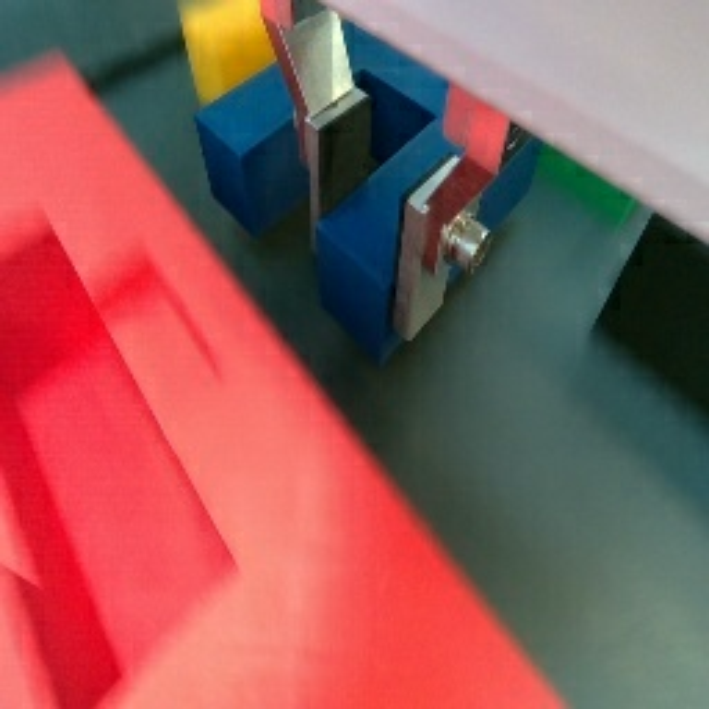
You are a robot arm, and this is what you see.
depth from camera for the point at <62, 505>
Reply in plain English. Relative to the camera, the point at <62, 505> sits at a depth of 13.4 cm.
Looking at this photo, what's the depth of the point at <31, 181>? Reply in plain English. The camera depth at the point at <31, 181> is 13.5 cm.
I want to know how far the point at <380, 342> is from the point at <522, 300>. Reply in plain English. The point at <380, 342> and the point at <522, 300> are 7.2 cm apart.
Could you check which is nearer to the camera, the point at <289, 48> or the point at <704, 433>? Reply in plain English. Of the point at <289, 48> and the point at <704, 433>, the shallower in depth is the point at <289, 48>.
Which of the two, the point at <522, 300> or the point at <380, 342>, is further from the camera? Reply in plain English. When the point at <522, 300> and the point at <380, 342> are compared by camera distance, the farther is the point at <522, 300>.
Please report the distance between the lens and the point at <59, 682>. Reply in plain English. The distance from the camera to the point at <59, 682> comes out to 7.9 cm.
